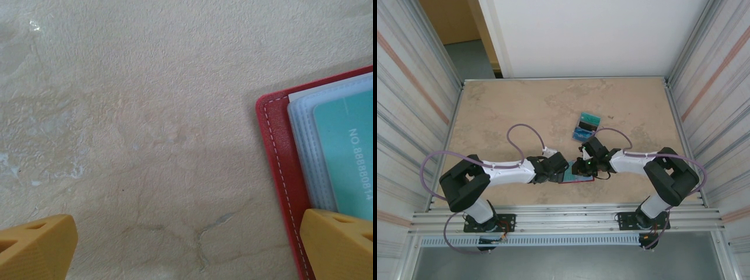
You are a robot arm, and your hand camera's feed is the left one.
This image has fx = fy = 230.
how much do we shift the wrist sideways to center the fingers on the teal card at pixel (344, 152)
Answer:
Approximately 5.9 cm to the right.
